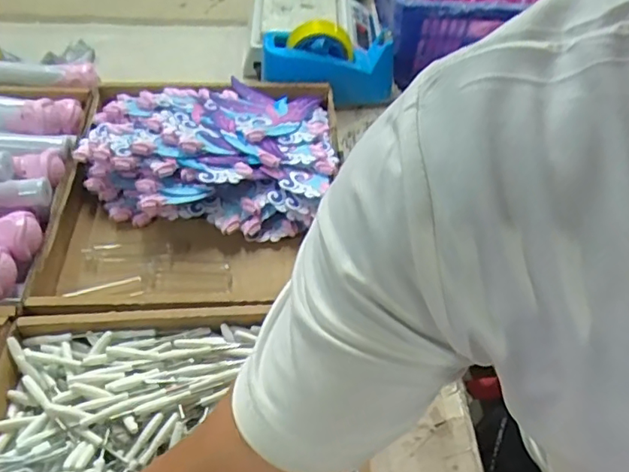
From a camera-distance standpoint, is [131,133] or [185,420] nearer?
[185,420]

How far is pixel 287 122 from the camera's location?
75.7cm

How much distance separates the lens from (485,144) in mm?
186

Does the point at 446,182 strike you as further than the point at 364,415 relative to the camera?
No

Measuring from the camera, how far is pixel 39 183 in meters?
0.637

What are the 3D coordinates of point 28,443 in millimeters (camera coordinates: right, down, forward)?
(-256, 186, 493)

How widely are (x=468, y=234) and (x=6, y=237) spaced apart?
558 mm

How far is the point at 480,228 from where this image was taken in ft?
0.620

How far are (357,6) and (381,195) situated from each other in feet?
2.942

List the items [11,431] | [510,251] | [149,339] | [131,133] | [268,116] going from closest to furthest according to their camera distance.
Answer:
[510,251], [11,431], [149,339], [131,133], [268,116]

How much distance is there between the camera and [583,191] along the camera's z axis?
0.179m

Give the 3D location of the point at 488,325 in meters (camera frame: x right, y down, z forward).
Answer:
(0.064, 0.033, 0.201)

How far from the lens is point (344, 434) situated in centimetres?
23.7

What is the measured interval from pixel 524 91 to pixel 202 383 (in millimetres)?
437

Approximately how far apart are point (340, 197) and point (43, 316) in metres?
0.445

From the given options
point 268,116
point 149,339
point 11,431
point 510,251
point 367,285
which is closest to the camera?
point 510,251

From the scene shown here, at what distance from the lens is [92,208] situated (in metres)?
0.750

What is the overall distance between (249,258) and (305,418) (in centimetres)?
45.6

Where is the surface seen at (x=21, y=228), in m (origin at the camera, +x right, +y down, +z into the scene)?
(-0.315, -0.008, 0.591)

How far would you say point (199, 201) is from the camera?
2.170 ft

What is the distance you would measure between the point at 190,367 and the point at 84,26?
679 mm

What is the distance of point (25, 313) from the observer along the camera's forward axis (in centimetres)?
55.8

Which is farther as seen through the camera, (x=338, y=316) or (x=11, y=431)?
(x=11, y=431)
